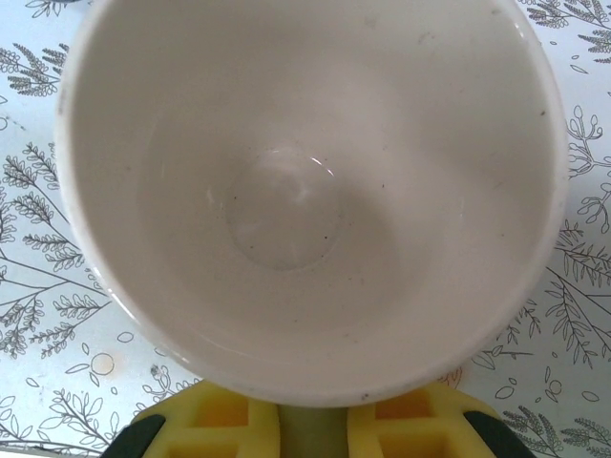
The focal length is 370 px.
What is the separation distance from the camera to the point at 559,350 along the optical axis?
0.537 ft

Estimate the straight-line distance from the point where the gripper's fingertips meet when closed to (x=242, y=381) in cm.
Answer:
4.1

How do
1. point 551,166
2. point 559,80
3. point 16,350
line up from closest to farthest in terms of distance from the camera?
1. point 551,166
2. point 16,350
3. point 559,80

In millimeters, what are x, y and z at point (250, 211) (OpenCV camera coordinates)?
(-21, -6, 138)

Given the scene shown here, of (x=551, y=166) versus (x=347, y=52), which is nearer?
(x=551, y=166)

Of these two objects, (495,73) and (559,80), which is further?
(559,80)

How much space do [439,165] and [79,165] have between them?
7.8 cm

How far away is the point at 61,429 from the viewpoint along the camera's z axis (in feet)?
0.485

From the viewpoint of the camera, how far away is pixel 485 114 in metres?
0.078

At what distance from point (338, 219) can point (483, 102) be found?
7.0 centimetres

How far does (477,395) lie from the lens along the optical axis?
0.523 ft

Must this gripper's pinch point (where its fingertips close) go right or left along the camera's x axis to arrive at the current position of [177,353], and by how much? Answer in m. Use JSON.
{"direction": "left", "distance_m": 0.020}

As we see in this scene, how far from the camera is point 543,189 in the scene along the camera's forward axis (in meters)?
0.066

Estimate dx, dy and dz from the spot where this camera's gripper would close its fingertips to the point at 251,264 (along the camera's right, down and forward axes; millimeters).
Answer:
(-21, -23, 37)

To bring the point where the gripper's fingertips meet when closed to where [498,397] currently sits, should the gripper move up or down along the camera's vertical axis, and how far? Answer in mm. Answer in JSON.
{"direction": "down", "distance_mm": 38}

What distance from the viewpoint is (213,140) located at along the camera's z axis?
11.0 centimetres

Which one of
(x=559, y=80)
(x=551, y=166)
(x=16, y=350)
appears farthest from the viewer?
(x=559, y=80)

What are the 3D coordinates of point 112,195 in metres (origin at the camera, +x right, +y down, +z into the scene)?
(-0.038, -0.006, 0.071)

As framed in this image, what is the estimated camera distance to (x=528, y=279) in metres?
0.062

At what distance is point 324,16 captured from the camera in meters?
0.086

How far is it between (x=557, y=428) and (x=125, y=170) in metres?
0.196

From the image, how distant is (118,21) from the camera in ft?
0.215

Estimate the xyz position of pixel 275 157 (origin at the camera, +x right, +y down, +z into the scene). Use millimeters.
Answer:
(-12, -26, 139)

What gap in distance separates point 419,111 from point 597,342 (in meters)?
0.148

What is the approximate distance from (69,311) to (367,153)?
0.135 meters

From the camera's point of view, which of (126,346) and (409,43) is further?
(126,346)

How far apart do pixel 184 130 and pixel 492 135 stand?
74 mm
